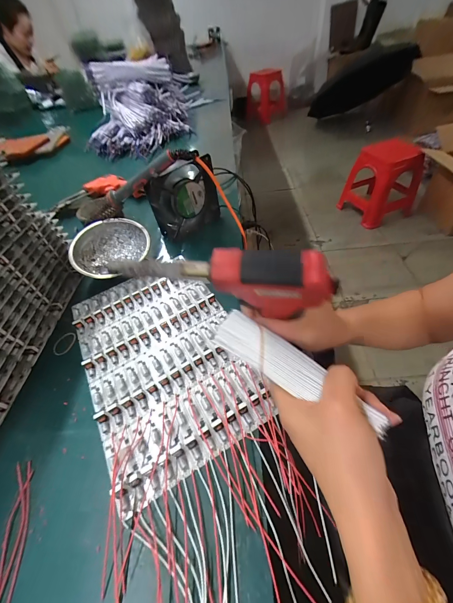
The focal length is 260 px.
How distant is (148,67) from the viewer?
94.0 cm

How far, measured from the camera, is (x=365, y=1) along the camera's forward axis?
1.325 meters

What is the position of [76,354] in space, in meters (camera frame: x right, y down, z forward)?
(-0.201, 0.071, 0.346)

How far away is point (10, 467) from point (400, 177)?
1.695m

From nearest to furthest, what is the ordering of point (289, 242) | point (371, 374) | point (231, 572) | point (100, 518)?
point (231, 572) → point (100, 518) → point (371, 374) → point (289, 242)

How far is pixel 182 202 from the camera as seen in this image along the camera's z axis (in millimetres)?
453

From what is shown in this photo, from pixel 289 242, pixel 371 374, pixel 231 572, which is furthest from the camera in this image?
pixel 289 242

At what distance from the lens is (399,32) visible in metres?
1.394

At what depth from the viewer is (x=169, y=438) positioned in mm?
263

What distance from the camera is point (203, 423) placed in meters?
0.270

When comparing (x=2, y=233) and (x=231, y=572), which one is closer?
(x=231, y=572)

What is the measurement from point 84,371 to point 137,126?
0.926m

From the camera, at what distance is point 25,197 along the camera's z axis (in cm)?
38.2

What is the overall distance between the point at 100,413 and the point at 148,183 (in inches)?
13.20

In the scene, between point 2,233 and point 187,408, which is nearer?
point 187,408

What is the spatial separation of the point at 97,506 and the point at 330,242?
1493 mm

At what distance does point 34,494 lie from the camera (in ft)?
0.810

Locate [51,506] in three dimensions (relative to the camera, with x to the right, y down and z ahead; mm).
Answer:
(-162, 191, 239)

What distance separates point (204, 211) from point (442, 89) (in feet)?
6.877

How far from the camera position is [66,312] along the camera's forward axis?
15.67 inches

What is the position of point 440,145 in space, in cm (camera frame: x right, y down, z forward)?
(115.5, -84.5, 139.5)

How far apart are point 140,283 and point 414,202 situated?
1.612 m

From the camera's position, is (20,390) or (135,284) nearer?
(20,390)
